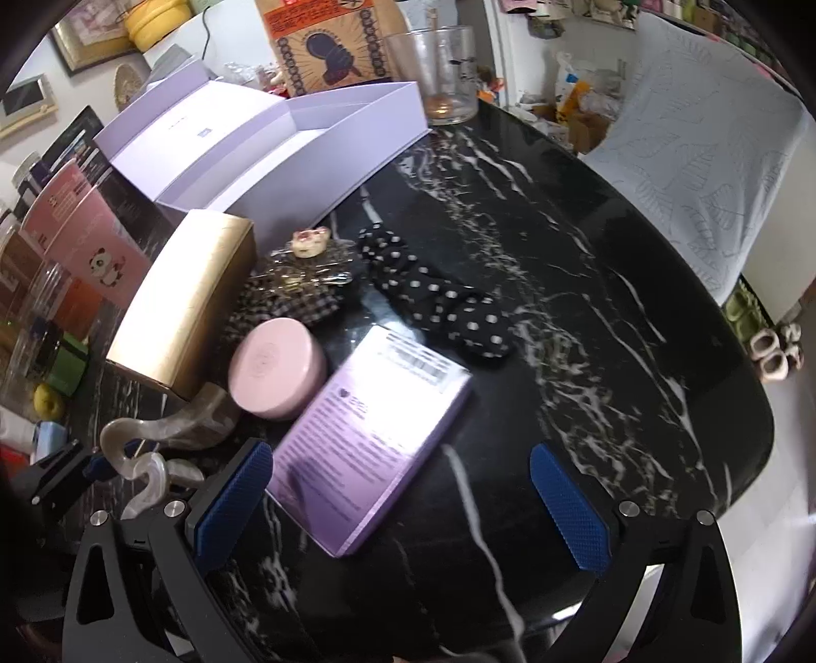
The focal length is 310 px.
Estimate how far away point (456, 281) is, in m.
0.144
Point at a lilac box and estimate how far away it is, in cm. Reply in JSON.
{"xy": [352, 452], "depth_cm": 11.6}
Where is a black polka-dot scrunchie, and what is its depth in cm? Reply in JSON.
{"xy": [437, 305], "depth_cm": 13.5}
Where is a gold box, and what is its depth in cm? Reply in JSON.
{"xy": [168, 332], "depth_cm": 11.5}
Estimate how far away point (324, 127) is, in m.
0.325
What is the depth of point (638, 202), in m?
0.469
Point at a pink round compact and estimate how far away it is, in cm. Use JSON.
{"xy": [279, 364], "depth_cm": 13.5}
